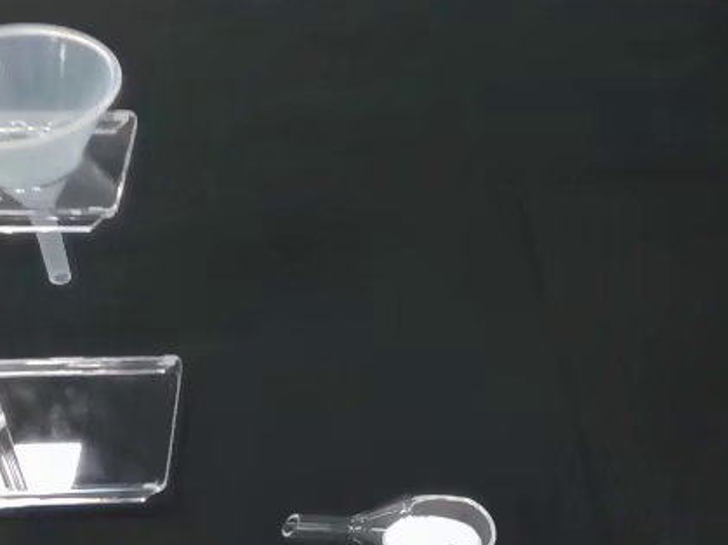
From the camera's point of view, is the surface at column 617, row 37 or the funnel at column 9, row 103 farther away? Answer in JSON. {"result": "surface at column 617, row 37"}
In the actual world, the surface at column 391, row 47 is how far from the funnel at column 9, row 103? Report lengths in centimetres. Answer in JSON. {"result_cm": 47.5}
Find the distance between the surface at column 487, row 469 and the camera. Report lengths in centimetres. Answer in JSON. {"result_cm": 57.3}
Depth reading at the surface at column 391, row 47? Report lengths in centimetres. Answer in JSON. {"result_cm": 90.1}
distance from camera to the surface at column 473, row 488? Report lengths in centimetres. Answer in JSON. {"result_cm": 56.3}
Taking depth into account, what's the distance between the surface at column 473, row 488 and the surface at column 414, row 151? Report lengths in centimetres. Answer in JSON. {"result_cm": 30.8}
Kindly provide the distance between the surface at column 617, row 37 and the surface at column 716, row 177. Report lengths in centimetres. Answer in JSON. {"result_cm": 20.4}
